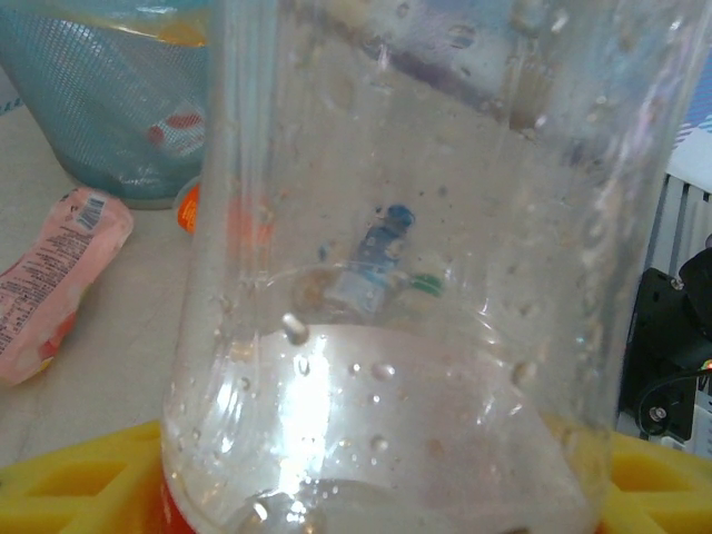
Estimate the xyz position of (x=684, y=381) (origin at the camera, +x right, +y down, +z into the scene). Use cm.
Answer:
(32.6, 11.0, 42.1)

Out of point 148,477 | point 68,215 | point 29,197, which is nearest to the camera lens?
point 148,477

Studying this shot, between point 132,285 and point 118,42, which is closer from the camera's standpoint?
point 118,42

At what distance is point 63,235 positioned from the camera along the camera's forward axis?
1.177ft

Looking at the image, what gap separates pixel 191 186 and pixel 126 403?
0.641ft

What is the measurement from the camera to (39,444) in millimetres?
325

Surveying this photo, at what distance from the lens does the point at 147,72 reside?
12.65 inches

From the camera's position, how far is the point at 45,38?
284 mm

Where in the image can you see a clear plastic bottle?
(445, 279)

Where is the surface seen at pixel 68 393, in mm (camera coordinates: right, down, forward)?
(-226, 100, 348)

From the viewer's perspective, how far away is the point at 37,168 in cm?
46.6

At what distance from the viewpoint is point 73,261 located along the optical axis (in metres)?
0.353

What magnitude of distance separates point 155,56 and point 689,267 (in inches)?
18.75

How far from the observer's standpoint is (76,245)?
1.175ft

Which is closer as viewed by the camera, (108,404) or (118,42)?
(118,42)

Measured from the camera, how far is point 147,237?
1.441ft

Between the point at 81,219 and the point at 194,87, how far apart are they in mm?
148

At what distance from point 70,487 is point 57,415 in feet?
1.102
